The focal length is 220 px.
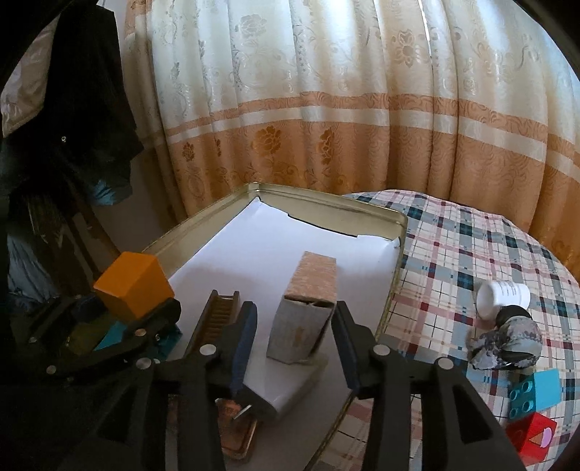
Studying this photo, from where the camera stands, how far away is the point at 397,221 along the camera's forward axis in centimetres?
20.3

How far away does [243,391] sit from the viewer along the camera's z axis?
9.0 centimetres

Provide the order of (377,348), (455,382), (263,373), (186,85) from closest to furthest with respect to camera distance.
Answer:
(455,382), (377,348), (263,373), (186,85)

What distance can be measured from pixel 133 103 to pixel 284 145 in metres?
0.811

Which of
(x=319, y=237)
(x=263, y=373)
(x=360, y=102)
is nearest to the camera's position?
(x=263, y=373)

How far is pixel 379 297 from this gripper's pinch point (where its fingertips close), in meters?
0.084

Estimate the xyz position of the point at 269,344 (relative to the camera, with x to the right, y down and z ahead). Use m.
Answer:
(-0.012, 0.050, 0.109)

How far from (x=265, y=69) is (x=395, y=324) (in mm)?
597

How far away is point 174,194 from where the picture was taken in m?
0.917

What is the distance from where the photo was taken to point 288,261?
0.220 m

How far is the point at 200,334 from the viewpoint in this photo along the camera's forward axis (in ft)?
0.419

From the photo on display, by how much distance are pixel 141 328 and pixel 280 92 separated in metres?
0.584

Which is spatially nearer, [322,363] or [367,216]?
[322,363]

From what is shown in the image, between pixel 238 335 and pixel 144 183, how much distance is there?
1.294m

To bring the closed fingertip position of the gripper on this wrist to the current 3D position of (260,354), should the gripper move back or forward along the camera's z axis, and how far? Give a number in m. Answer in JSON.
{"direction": "back", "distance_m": 0.018}

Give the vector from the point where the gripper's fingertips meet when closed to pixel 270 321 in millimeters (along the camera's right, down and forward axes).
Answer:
(-18, 19, 37)

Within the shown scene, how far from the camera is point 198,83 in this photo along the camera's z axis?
0.558 meters

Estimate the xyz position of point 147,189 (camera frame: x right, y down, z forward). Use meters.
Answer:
(-0.818, -0.340, 1.034)

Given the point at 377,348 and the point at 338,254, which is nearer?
the point at 377,348

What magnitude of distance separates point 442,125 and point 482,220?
178 millimetres

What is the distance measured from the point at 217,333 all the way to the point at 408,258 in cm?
20.3

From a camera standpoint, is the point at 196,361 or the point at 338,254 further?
the point at 338,254

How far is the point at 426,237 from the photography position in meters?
0.247

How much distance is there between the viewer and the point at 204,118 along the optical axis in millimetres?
644

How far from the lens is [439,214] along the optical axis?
27.5cm

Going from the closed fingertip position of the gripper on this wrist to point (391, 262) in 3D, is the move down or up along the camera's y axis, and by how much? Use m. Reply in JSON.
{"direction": "up", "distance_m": 0.024}

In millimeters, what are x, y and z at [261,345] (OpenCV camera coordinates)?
(-17, 54, 118)
